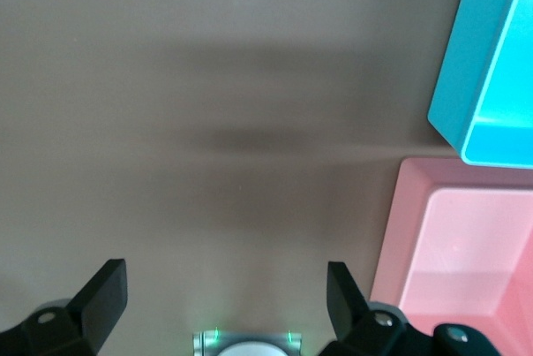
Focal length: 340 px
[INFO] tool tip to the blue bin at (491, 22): 335 millimeters
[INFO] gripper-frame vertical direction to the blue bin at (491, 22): up
